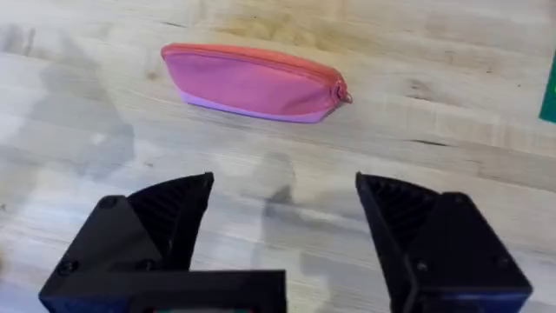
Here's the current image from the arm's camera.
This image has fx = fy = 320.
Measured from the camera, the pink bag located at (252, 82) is 381 millimetres away.
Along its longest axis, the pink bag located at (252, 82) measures 242 millimetres.
